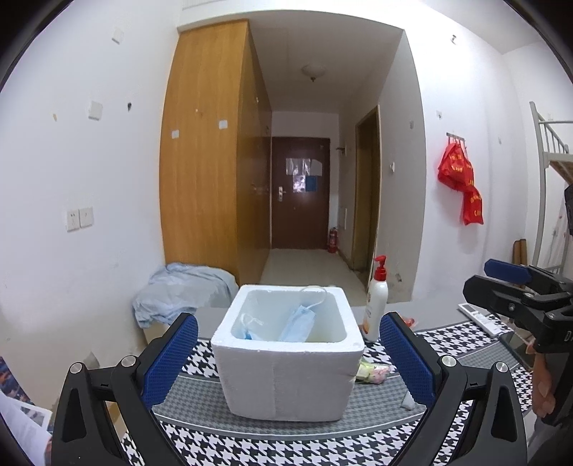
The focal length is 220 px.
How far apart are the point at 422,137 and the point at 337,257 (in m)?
2.56

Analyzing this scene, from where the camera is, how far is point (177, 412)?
25.6 cm

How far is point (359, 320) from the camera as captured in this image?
1.813 ft

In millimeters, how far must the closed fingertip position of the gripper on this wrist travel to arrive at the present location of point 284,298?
254

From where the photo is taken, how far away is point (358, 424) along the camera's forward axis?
250 mm

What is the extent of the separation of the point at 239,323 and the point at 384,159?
2.11m

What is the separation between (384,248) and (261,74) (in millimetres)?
2385

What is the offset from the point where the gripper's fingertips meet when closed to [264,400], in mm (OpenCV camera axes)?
(-32, 170, 117)

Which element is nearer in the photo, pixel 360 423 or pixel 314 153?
pixel 360 423

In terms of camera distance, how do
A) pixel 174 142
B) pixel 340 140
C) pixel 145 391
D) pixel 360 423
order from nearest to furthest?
pixel 145 391
pixel 360 423
pixel 174 142
pixel 340 140

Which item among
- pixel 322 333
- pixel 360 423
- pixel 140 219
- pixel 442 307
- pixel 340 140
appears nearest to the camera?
pixel 360 423

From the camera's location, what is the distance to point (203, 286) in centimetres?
126.0

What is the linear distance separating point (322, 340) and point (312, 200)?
3.67m

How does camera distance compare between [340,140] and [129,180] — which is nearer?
[129,180]

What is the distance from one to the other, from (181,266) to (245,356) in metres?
1.42

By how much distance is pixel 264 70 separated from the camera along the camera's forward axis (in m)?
2.00

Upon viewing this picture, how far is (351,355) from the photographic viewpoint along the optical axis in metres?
0.22

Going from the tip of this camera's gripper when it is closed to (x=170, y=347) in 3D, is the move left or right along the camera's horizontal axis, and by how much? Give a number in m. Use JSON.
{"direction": "left", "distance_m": 0.051}

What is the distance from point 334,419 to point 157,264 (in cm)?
150.7

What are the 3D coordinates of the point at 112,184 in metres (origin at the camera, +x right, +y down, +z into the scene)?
(-0.937, -0.344, 0.858)

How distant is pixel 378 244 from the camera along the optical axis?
213.8 cm

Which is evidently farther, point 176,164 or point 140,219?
point 176,164

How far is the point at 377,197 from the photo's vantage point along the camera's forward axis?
218.8 cm

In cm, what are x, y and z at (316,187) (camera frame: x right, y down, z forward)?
(51.0, -110.0, 382.4)

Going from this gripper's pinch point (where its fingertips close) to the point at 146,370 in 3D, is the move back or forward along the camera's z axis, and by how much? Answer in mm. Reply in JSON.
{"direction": "back", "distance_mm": 71}

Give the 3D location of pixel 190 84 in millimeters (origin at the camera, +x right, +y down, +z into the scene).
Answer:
(-710, -1199, 1154)

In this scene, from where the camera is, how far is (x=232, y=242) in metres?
1.46
